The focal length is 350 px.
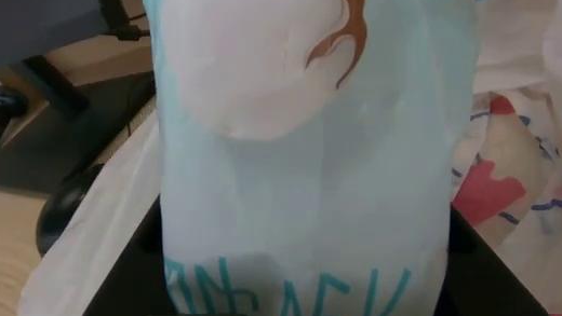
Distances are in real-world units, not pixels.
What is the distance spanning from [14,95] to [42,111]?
112 mm

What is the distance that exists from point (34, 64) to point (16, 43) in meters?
0.124

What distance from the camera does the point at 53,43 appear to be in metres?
0.262

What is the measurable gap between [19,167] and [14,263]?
158mm

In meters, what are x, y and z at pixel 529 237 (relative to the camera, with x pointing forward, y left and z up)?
(0.152, -0.105, -0.034)

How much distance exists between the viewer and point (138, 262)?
7.9 cm

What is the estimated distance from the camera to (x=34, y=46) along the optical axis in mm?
277

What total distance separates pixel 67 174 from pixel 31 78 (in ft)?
0.447

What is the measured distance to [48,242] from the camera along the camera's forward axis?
25.4cm

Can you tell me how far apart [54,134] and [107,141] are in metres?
0.110

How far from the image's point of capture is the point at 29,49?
0.280 metres

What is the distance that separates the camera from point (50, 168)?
14.88 inches

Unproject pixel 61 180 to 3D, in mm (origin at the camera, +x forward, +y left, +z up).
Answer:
(352, 222, -23)

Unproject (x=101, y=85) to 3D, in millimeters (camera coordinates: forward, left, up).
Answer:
(480, 246, 99)

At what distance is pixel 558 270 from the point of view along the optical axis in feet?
0.461

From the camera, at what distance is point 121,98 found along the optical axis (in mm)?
429

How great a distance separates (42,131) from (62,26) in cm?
26.9

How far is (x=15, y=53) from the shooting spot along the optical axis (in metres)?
0.293
